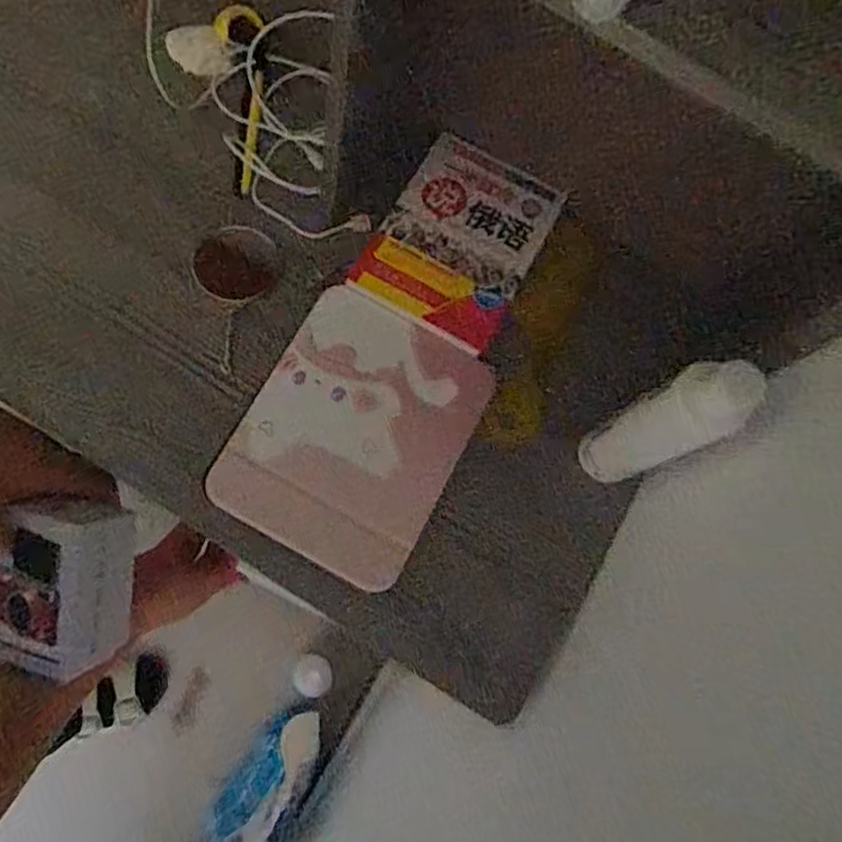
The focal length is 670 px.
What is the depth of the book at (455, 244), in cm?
53.7
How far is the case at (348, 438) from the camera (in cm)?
49.3
